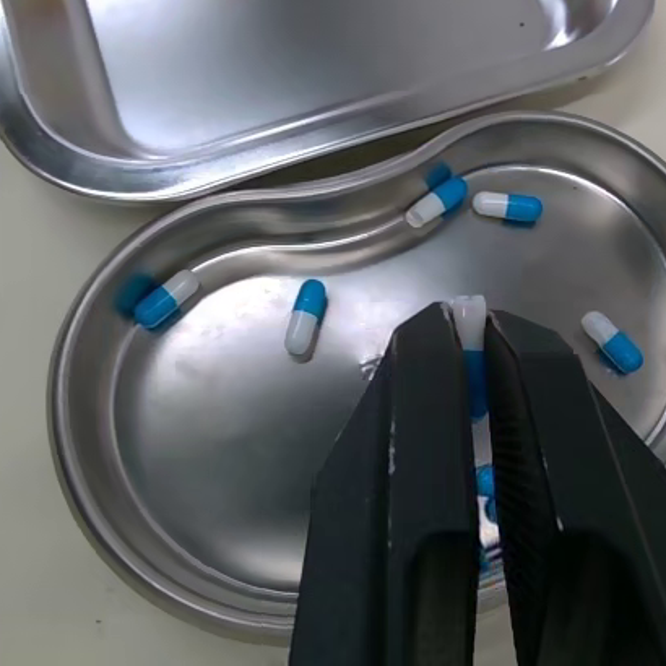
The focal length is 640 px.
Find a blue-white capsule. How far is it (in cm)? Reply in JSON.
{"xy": [491, 203], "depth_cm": 19.1}
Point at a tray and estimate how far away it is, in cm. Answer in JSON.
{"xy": [390, 15], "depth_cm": 23.5}
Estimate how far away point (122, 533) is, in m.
0.139
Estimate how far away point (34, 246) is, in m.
0.193
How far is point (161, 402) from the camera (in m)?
0.167
